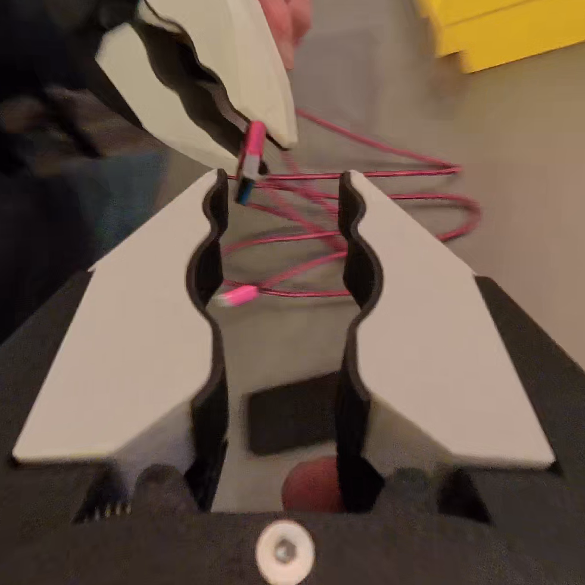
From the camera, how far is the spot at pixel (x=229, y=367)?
11.9 inches
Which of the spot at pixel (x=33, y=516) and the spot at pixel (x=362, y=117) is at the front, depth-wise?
the spot at pixel (x=33, y=516)
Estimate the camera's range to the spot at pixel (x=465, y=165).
12.4 inches
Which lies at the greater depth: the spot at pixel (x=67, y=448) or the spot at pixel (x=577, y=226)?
the spot at pixel (x=577, y=226)
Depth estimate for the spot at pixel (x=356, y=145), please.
14.1 inches
